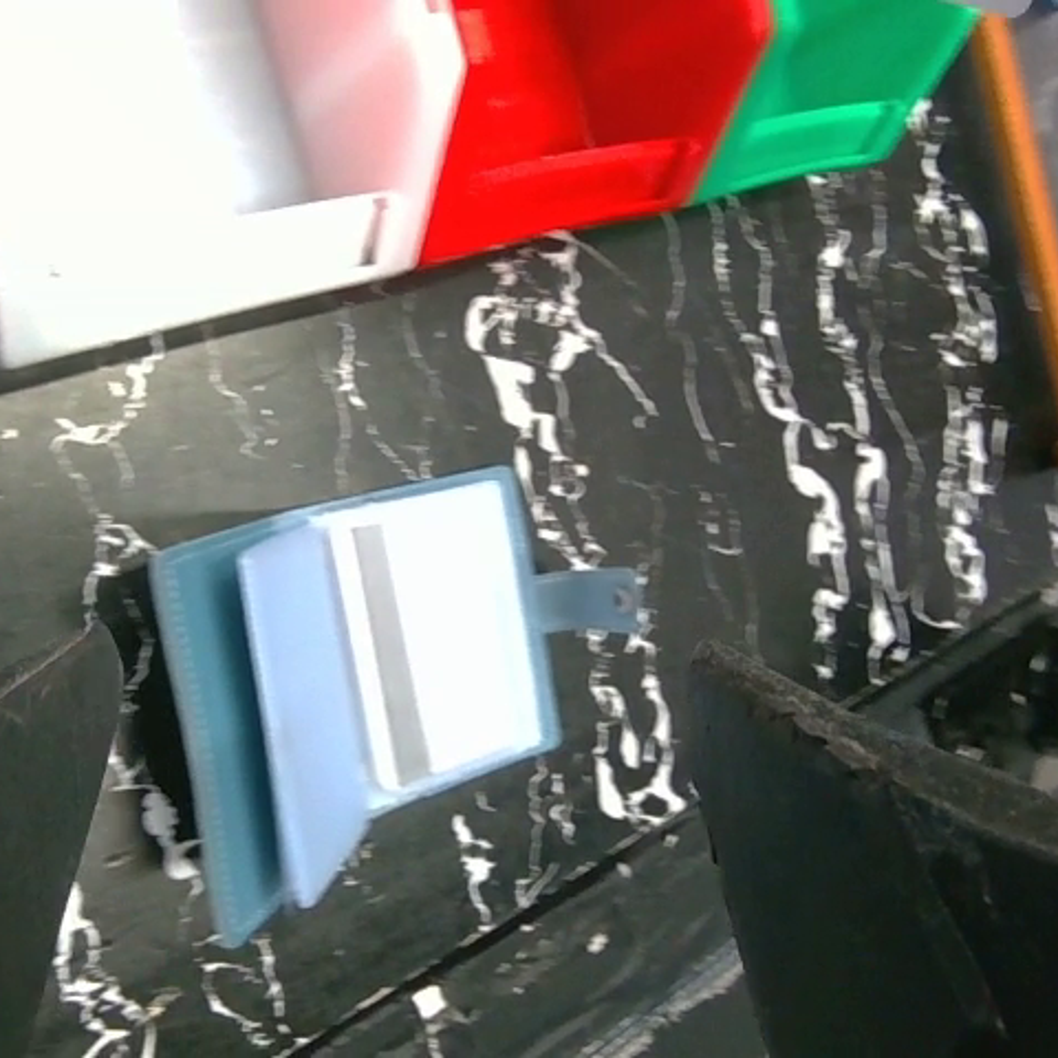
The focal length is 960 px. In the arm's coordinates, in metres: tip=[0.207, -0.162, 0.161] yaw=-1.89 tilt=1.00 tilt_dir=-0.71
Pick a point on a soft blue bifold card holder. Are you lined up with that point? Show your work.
Soft blue bifold card holder: pixel (364, 611)
Going straight down, the gripper lands at: (189, 615)
Offset right in the picture ≈ 0.070 m
Offset up in the picture ≈ -0.003 m
Picture right, in the arm's axes = (cos(yaw), sin(yaw)) = (cos(-1.89), sin(-1.89)) = (-0.314, -0.949)
Picture up, in the arm's axes = (-sin(yaw), cos(yaw)) = (0.949, -0.314)
Move = offset right · picture right + offset up · picture up = 0.070 · (-0.314, -0.949) + (-0.003) · (0.949, -0.314) = (-0.025, -0.065) m
Goal = tip + move = (0.207, -0.162) + (-0.025, -0.065) = (0.182, -0.227) m
Distance to move = √((-0.025)² + (-0.065)²) = 0.070 m
Lined up (within 0.02 m)? 0.070 ≥ 0.02, so no
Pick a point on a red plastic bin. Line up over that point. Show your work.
Red plastic bin: pixel (602, 78)
Going straight down, the gripper lands at: (189, 615)
Offset right in the picture ≈ 0.157 m
Offset up in the picture ≈ 0.185 m
Picture right, in the arm's axes = (cos(yaw), sin(yaw)) = (cos(-1.89), sin(-1.89)) = (-0.314, -0.949)
Picture up, in the arm's axes = (-sin(yaw), cos(yaw)) = (0.949, -0.314)
Move = offset right · picture right + offset up · picture up = 0.157 · (-0.314, -0.949) + 0.185 · (0.949, -0.314) = (0.126, -0.207) m
Goal = tip + move = (0.207, -0.162) + (0.126, -0.207) = (0.333, -0.369) m
Distance to move = √(0.126² + (-0.207)²) = 0.242 m
Lined up already (within 0.02 m)? 0.242 ≥ 0.02, so no
